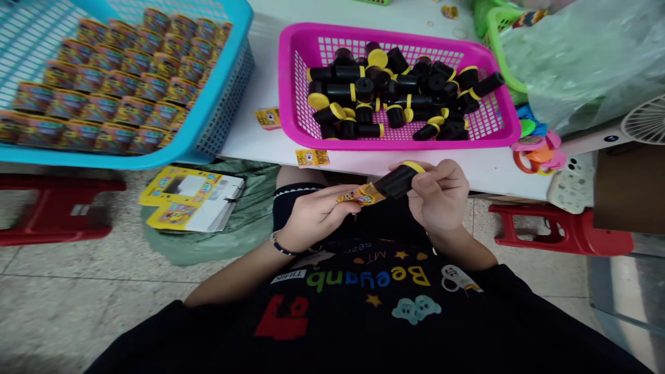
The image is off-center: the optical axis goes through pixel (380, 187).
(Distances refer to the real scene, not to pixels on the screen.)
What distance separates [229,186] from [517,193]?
93.1 cm

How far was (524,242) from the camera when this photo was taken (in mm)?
988

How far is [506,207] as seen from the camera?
1.100m

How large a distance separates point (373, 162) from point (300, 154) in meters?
0.126

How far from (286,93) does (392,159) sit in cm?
19.3

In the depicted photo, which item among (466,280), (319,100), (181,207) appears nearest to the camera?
(466,280)

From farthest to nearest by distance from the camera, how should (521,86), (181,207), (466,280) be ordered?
(181,207) → (521,86) → (466,280)

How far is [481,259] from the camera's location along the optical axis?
10.06 inches

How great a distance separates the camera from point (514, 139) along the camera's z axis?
0.840 feet

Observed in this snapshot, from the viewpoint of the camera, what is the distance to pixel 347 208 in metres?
0.170

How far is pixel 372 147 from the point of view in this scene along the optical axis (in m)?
0.211

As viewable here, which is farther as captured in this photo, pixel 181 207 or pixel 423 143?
pixel 181 207

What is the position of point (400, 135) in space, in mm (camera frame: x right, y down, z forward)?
(39, -135, 324)

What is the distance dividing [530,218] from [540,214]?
42.3cm

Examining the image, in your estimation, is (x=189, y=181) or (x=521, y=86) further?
(x=189, y=181)

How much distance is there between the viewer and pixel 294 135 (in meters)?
0.196

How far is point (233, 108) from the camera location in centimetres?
26.3

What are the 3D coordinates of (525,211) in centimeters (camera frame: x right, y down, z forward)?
(88.6, 19.2, 101.0)

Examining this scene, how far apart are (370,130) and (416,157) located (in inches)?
4.19

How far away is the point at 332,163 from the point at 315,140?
0.300ft

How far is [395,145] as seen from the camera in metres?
0.215

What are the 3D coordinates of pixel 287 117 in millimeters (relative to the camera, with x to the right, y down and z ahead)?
(-112, -111, 199)
